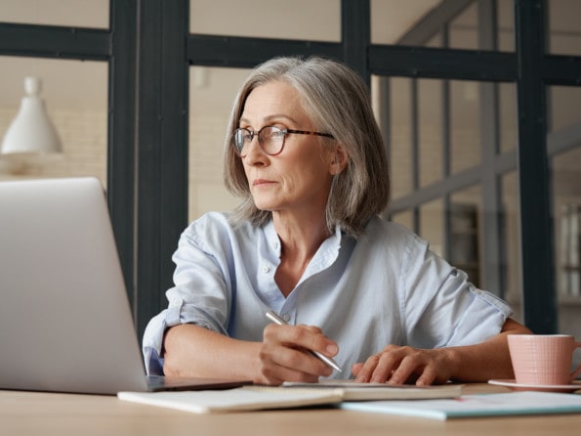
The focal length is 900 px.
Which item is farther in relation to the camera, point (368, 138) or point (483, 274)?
point (483, 274)

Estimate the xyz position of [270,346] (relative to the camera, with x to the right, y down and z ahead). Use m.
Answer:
(-0.03, 0.19, 1.32)

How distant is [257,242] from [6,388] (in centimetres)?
93

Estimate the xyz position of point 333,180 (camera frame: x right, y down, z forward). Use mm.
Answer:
(103, -90, 2155)

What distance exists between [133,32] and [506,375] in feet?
6.06

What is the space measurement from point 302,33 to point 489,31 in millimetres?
714

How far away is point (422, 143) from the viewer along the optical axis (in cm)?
332

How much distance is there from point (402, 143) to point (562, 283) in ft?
2.56

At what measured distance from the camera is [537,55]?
329cm

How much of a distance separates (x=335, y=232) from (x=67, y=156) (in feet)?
8.40

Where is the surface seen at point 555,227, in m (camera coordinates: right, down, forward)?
(0.97, 0.03, 3.30)

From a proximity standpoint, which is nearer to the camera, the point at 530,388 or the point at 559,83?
the point at 530,388

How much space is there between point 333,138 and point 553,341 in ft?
2.88

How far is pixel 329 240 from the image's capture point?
2.04 metres

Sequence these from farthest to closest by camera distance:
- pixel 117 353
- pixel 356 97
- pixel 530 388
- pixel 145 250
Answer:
pixel 145 250
pixel 356 97
pixel 530 388
pixel 117 353

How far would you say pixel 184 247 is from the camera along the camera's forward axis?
202 cm

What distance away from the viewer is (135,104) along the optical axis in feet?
9.77

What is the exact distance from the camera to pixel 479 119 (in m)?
3.29

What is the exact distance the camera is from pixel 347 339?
1.97m

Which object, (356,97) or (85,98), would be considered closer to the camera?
(356,97)

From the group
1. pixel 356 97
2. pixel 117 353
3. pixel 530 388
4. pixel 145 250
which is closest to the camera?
pixel 117 353

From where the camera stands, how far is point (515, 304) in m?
3.26

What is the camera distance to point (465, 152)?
10.9 feet
